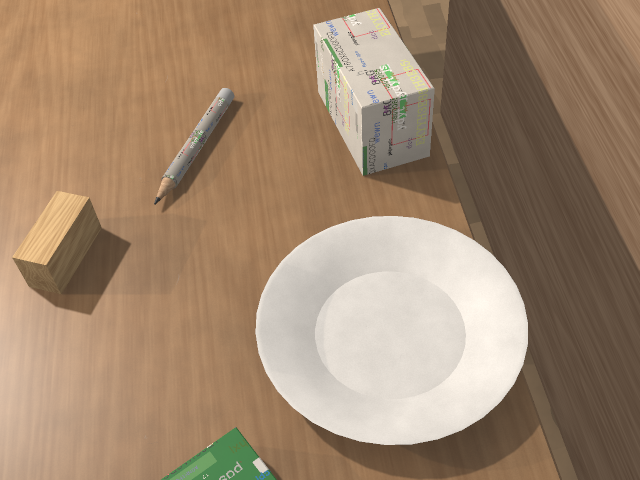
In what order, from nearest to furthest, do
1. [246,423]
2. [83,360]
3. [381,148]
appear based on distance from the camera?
[246,423], [83,360], [381,148]

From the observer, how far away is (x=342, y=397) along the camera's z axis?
542mm

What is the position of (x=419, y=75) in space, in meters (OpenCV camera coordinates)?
(0.079, -0.131, 0.641)

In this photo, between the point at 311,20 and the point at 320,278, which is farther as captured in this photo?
the point at 311,20

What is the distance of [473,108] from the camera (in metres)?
1.60

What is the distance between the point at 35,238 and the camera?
0.61 m

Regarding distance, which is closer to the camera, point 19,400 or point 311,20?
point 19,400

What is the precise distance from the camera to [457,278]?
0.60 meters

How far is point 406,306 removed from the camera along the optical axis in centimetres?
59.0

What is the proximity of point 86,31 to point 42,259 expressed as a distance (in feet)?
1.08

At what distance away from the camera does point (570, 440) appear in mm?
1329

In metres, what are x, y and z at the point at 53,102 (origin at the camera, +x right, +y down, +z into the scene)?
(-0.252, -0.130, 0.762)

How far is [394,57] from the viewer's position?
2.154 ft

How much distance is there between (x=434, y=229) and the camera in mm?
614

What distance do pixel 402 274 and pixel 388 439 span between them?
0.14 meters

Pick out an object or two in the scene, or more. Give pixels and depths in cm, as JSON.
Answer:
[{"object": "block", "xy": [57, 242], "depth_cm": 60.4}, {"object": "box", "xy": [374, 90], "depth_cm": 63.3}]

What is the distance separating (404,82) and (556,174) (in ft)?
2.08

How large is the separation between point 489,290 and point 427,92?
164mm
